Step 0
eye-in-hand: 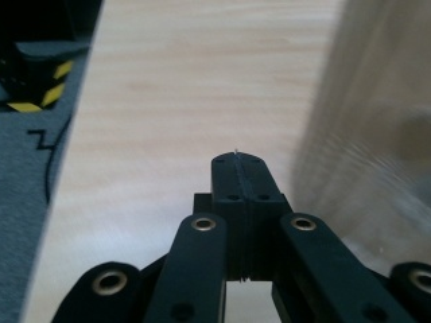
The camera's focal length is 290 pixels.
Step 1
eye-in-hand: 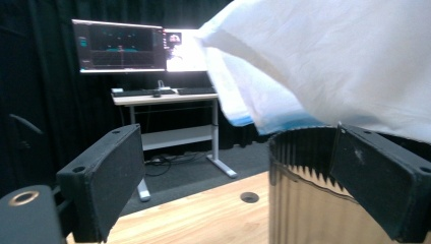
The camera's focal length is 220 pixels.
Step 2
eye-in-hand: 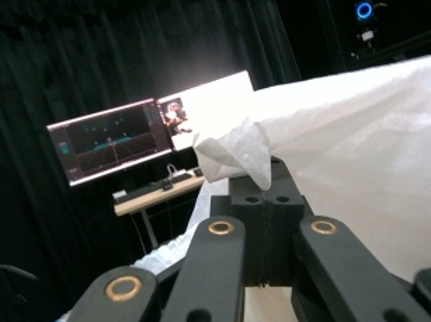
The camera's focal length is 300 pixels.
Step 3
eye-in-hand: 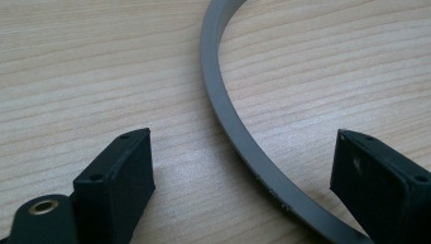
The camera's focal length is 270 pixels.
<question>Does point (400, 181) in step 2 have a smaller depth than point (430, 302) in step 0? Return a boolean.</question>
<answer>False</answer>
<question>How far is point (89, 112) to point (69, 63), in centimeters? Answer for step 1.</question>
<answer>39.4 cm</answer>
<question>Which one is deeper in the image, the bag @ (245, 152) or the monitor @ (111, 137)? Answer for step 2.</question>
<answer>The monitor</answer>
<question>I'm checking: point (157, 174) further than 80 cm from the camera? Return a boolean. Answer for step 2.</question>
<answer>True</answer>
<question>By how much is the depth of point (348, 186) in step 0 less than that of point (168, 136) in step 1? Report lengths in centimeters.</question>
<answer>172.7 cm</answer>
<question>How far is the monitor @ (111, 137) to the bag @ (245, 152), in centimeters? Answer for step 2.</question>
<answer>173.8 cm</answer>
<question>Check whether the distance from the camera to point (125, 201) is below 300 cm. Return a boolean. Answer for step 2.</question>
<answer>True</answer>
